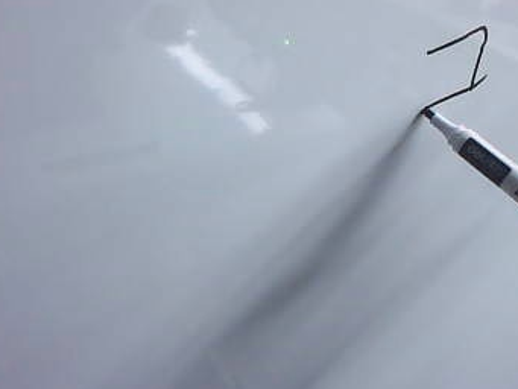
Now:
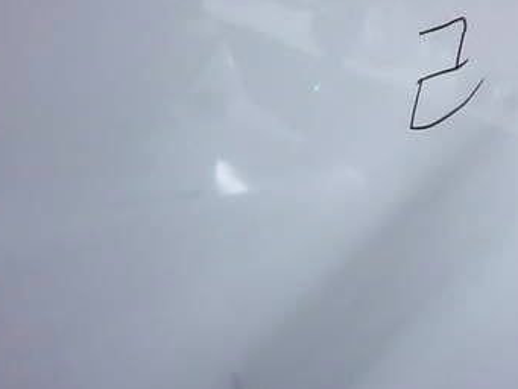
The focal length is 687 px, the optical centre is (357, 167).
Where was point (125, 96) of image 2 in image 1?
[19, 194]
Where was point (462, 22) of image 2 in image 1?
[482, 31]
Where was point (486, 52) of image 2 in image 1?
[510, 63]
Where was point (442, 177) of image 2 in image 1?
[447, 210]
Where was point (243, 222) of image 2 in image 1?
[199, 306]
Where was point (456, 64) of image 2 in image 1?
[472, 83]
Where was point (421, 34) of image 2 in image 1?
[430, 53]
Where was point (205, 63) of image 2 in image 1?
[136, 133]
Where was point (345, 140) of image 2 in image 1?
[329, 192]
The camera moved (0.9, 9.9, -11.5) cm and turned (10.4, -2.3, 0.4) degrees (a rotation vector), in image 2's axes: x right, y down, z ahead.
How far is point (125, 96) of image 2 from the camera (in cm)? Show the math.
Same point in image 1: (19, 194)
Lens distortion: small
With the camera's turn undone = (19, 194) rotated by (-10.4, 2.3, -0.4) degrees = (46, 322)
Parallax in y = 322 - 96 = 226 px
Pixels from centre = 322 - 167 = 155 px
Depth = (focal length * move down - pixels from centre * move ahead) / parallax = (687 * 9.9 - 155 * (-11.5)) / 226 = (6801.3 - (-1782.5)) / 226 = 8583.8 / 226 = 38.0 cm
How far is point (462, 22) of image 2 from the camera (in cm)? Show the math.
Same point in image 1: (482, 31)
Lens distortion: small
With the camera's turn undone = (482, 31) rotated by (-10.4, 2.3, -0.4) degrees = (508, 156)
Parallax in y = 156 - 22 = 134 px
Pixels from centre = 156 - 167 = -11 px
Depth = (focal length * move down - pixels from centre * move ahead) / parallax = (687 * 9.9 - (-11) * (-11.5)) / 134 = (6801.3 - 126.5) / 134 = 6674.8 / 134 = 49.8 cm
